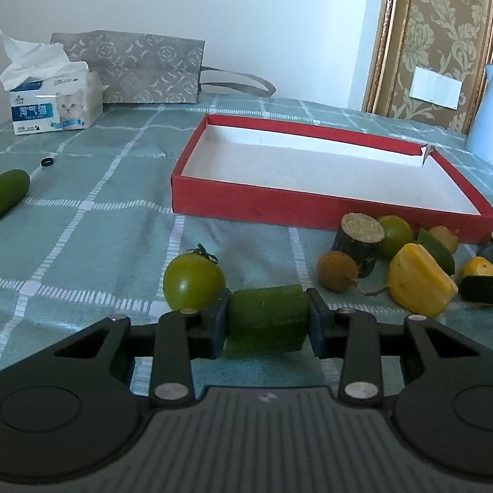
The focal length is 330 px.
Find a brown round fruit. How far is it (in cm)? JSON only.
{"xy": [336, 270], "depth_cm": 19.9}
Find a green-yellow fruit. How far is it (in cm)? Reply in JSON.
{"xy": [399, 231], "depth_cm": 23.1}
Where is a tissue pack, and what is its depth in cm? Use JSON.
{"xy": [62, 102], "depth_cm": 36.8}
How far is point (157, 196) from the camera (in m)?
0.278
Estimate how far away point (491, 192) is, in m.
0.434
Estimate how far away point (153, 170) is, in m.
0.317
